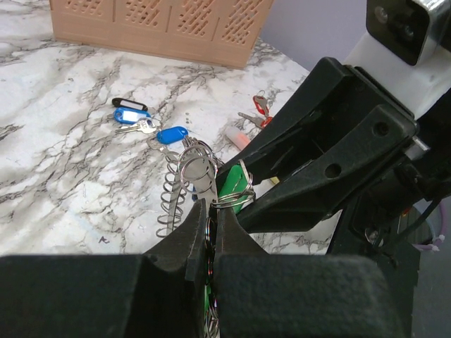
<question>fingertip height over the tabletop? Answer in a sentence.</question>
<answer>The fingertips are 0.156m off the tabletop.</answer>
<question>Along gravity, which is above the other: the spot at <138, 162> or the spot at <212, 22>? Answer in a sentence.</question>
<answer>The one that's higher is the spot at <212, 22>.</answer>
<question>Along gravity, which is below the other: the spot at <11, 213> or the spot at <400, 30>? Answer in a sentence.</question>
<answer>Of the spot at <11, 213> and the spot at <400, 30>, the spot at <11, 213> is lower.</answer>
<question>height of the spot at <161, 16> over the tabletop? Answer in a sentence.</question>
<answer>The spot at <161, 16> is 0.070m above the tabletop.</answer>
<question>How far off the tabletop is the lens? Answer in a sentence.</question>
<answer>The camera is 0.279m above the tabletop.</answer>
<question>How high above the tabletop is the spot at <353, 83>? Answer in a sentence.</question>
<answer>The spot at <353, 83> is 0.213m above the tabletop.</answer>
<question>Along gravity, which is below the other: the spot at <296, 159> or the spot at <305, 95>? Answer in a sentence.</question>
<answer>The one that's lower is the spot at <296, 159>.</answer>
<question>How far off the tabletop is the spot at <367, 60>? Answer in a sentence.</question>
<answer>Measured up from the tabletop, the spot at <367, 60> is at 0.223m.</answer>
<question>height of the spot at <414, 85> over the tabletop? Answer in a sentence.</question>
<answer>Relative to the tabletop, the height of the spot at <414, 85> is 0.230m.</answer>
